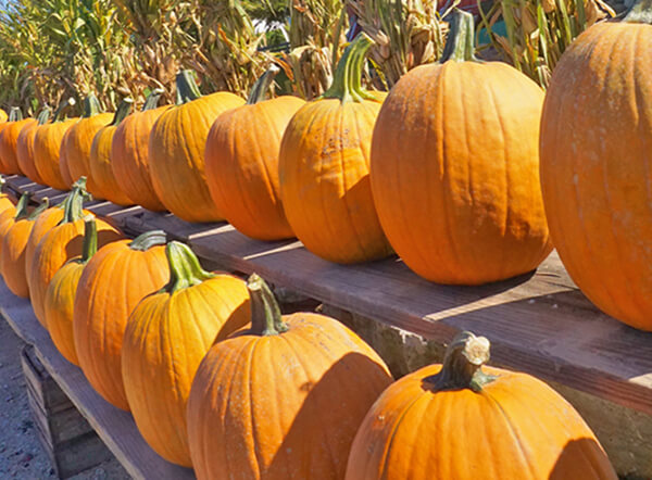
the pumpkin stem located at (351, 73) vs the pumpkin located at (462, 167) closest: The pumpkin
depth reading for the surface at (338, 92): 5.0ft
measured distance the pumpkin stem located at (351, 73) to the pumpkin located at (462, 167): 1.1ft
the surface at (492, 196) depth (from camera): 4.2ft
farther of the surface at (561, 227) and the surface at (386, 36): The surface at (386, 36)
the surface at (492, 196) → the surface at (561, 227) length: 0.4ft
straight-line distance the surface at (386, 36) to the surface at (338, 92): 0.6ft
